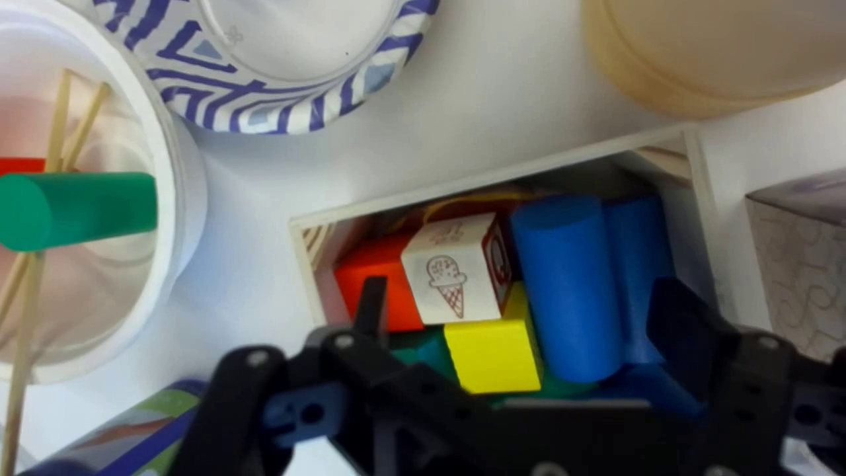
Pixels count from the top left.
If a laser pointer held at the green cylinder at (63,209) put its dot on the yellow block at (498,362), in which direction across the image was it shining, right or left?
Right.
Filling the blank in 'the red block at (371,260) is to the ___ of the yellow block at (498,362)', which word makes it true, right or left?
Left.
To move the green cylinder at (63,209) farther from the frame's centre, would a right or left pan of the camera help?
Right.
